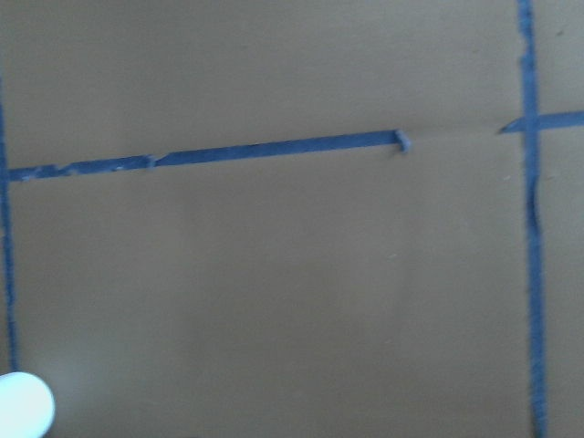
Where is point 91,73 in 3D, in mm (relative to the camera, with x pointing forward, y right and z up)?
(324, -155, 111)

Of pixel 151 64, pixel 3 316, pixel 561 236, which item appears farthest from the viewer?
pixel 3 316

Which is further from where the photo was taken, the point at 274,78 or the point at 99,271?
the point at 99,271

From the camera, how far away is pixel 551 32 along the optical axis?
0.936 feet

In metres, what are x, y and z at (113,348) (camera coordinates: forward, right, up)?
(0.330, -0.140, -0.102)

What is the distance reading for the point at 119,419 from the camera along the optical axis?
331 mm

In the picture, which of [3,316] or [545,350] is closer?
[545,350]

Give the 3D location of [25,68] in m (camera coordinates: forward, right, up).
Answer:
(0.331, -0.211, 0.117)

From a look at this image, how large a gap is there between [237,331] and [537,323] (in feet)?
0.698

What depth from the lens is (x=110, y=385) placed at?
13.03 inches

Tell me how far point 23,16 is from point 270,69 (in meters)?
0.203

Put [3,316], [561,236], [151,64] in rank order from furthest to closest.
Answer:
[3,316] > [151,64] > [561,236]

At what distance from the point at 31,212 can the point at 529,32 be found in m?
0.391

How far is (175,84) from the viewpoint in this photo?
0.317m

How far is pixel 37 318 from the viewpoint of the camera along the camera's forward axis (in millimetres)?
336

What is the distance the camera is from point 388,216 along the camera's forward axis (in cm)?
30.2

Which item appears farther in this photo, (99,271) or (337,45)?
(99,271)

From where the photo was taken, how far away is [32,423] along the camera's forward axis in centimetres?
30.9

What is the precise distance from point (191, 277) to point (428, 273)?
0.573ft

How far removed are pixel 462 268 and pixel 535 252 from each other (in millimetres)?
50

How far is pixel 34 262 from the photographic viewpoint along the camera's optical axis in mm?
335

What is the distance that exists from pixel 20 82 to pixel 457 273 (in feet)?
1.192

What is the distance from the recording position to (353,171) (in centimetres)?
30.4
